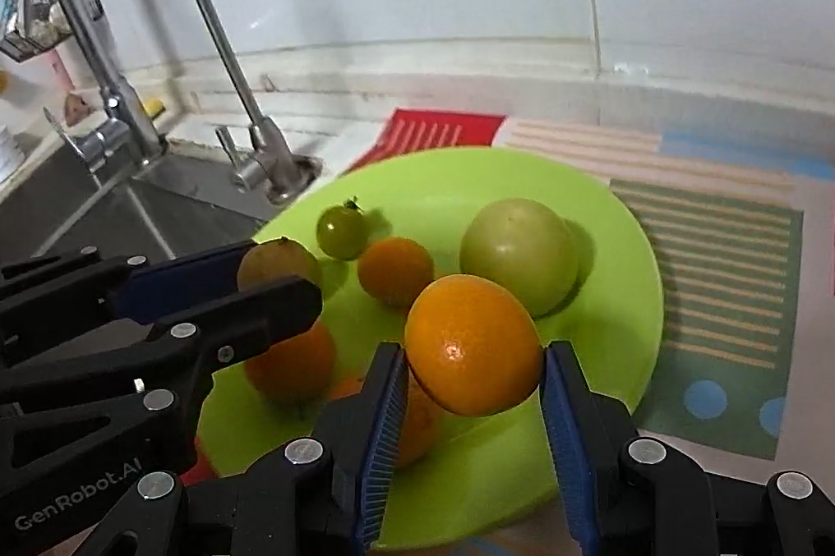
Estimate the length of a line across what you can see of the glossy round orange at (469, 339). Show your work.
Actual size ≈ 3.5 cm
Endpoints: (448, 276), (494, 414)
Size in pixels = √((494 - 448)² + (414 - 276)²) = 145 px
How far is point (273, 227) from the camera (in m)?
0.284
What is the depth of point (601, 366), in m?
0.179
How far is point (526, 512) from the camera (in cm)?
14.1
